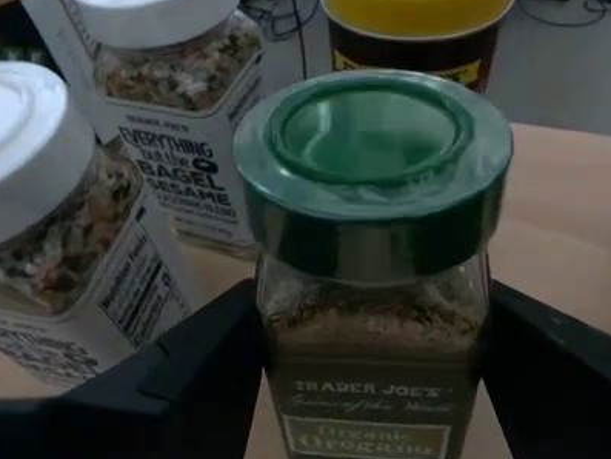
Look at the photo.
**Estimate how far from the lens pixel column 76, row 268 is. Tell me briefly.**
Somewhere near 106 mm.

**Is pixel column 605, row 96 at less than 800 mm from the camera? Reply YES or NO.**
NO

**What's the distance from my viewpoint to pixel column 419, row 125? Tell me briefly.**
Looks like 81 mm.

**How far off is pixel column 325, row 190 from whoever took this picture? Tell me briefly.**
Maybe 71 mm.

**Give the depth of pixel column 511, row 73 relative to the camera. Answer in a sentence.**
I'd estimate 1630 mm.

**At what distance from the camera does pixel column 185, row 110 appear? Tell me briefly.**
Roughly 144 mm.

**Under 160 mm from the camera, pixel column 63, row 94? Reply YES or NO.**
YES

